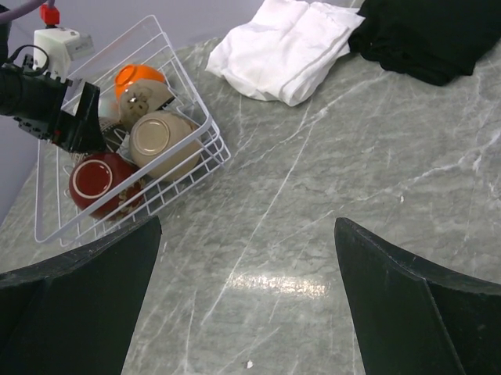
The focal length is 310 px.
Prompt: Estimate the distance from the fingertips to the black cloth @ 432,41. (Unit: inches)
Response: The black cloth @ 432,41 is located 16.6 inches from the end effector's fingertips.

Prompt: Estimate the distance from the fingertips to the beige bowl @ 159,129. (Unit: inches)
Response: The beige bowl @ 159,129 is located 13.6 inches from the end effector's fingertips.

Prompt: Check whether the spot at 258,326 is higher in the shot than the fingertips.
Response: No.

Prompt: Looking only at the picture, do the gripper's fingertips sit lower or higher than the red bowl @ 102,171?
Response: The gripper's fingertips are lower in the picture.

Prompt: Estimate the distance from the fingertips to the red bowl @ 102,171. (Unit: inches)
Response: The red bowl @ 102,171 is located 15.2 inches from the end effector's fingertips.

